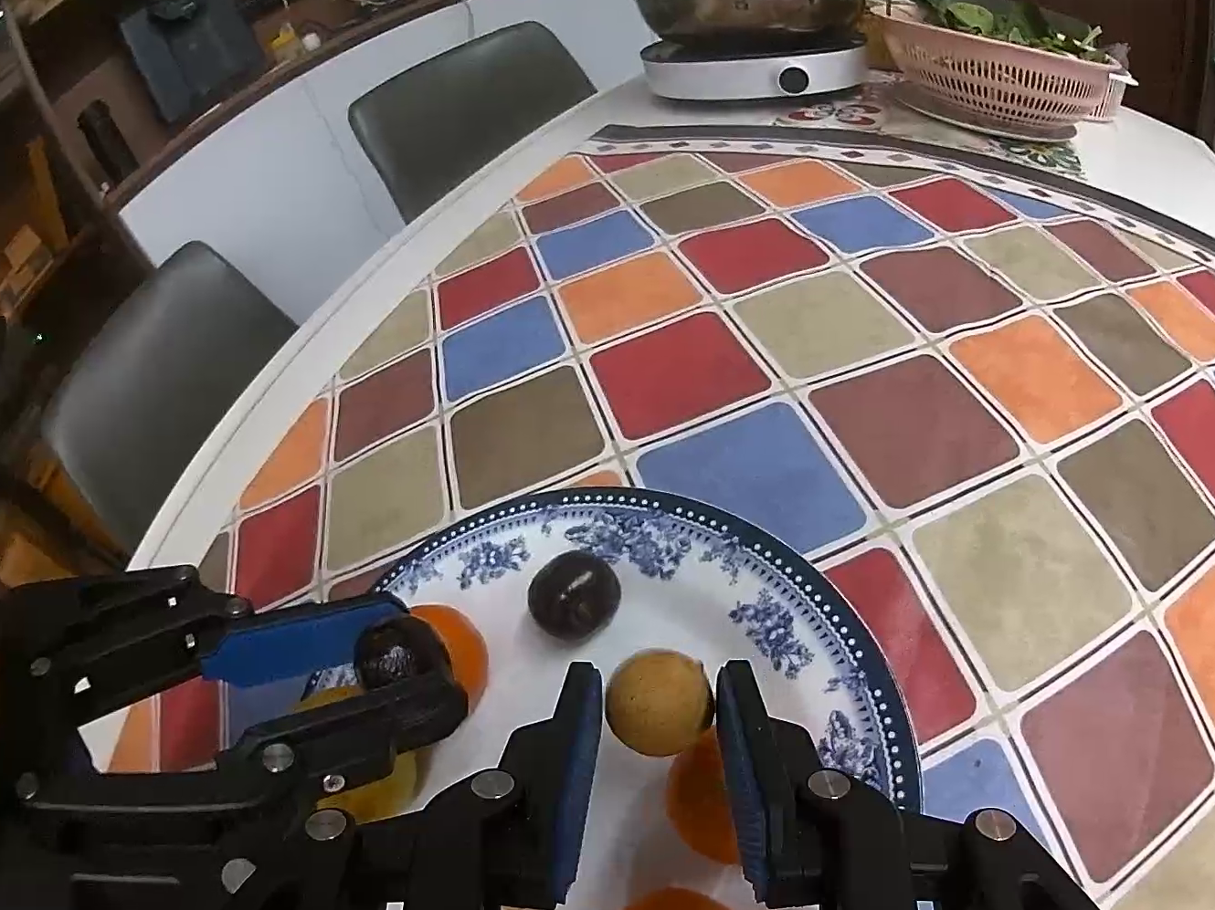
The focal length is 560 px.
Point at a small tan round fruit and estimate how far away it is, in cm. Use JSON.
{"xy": [657, 700], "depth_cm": 11.5}
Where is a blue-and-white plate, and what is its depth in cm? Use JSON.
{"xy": [797, 602], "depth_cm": 16.8}
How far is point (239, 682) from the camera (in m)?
0.116
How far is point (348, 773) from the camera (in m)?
0.095
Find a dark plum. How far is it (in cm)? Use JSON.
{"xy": [395, 653], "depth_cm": 13.1}
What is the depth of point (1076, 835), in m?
0.118
